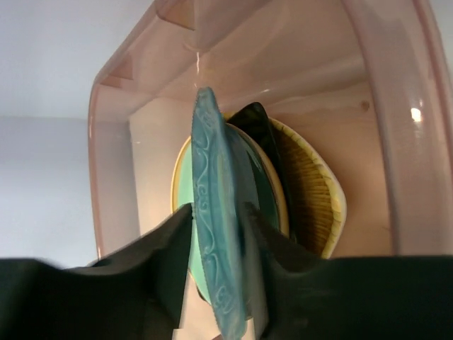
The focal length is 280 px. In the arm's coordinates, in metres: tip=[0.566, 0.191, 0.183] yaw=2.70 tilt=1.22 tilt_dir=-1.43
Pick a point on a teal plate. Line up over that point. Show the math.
Teal plate: at (216, 248)
Where the gripper would land: (218, 208)
Gap right in the image ≈ 0.010 m
Gap up in the image ≈ -0.017 m
Image right, in the arm's axes = (cos(yaw), sin(yaw)) = (cos(2.70), sin(2.70)) = (-0.904, 0.427)
Image up, in the arm's axes = (-sin(yaw), cos(yaw)) = (-0.427, -0.904)
Move = gap right · image right + gap up · image up = 0.010 · (-0.904, 0.427) + (-0.017) · (-0.427, -0.904) = (-0.002, 0.020) m
Target = tip + move = (0.566, 0.191) + (-0.002, 0.020) = (0.564, 0.211) m
Length of the move = √((-0.002)² + 0.020²) = 0.02010 m
Lined up already (within 0.02 m)? 0.02010 ≥ 0.02, so no
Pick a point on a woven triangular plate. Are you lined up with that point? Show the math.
Woven triangular plate: at (311, 192)
Where the gripper would land: (218, 208)
Gap right in the image ≈ -0.012 m, ignoring height (the point only appears right of the landing spot because of the viewpoint)
Gap up in the image ≈ 0.006 m
Image right, in the arm's axes = (cos(yaw), sin(yaw)) = (cos(2.70), sin(2.70)) = (-0.904, 0.427)
Image up, in the arm's axes = (-sin(yaw), cos(yaw)) = (-0.427, -0.904)
Move = gap right · image right + gap up · image up = -0.012 · (-0.904, 0.427) + 0.006 · (-0.427, -0.904) = (0.008, -0.011) m
Target = tip + move = (0.566, 0.191) + (0.008, -0.011) = (0.574, 0.180) m
Length of the move = √(0.008² + (-0.011)²) = 0.014 m
Lined up (within 0.02 m)? 0.014 < 0.02, so yes
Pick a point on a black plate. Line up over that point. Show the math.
Black plate: at (251, 117)
Where the gripper would land: (218, 208)
Gap right in the image ≈ -0.070 m, ignoring height (the point only appears right of the landing spot because of the viewpoint)
Gap up in the image ≈ 0.072 m
Image right, in the arm's axes = (cos(yaw), sin(yaw)) = (cos(2.70), sin(2.70)) = (-0.904, 0.427)
Image up, in the arm's axes = (-sin(yaw), cos(yaw)) = (-0.427, -0.904)
Move = gap right · image right + gap up · image up = -0.070 · (-0.904, 0.427) + 0.072 · (-0.427, -0.904) = (0.033, -0.095) m
Target = tip + move = (0.566, 0.191) + (0.033, -0.095) = (0.599, 0.096) m
Length of the move = √(0.033² + (-0.095)²) = 0.101 m
Lined up already (within 0.02 m)? 0.101 ≥ 0.02, so no
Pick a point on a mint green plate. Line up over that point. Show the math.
Mint green plate: at (182, 184)
Where the gripper would land: (218, 208)
Gap right in the image ≈ -0.193 m
Gap up in the image ≈ 0.011 m
Image right, in the arm's axes = (cos(yaw), sin(yaw)) = (cos(2.70), sin(2.70)) = (-0.904, 0.427)
Image up, in the arm's axes = (-sin(yaw), cos(yaw)) = (-0.427, -0.904)
Move = gap right · image right + gap up · image up = -0.193 · (-0.904, 0.427) + 0.011 · (-0.427, -0.904) = (0.170, -0.092) m
Target = tip + move = (0.566, 0.191) + (0.170, -0.092) = (0.736, 0.099) m
Length of the move = √(0.170² + (-0.092)²) = 0.193 m
Lined up already (within 0.02 m)? 0.193 ≥ 0.02, so no
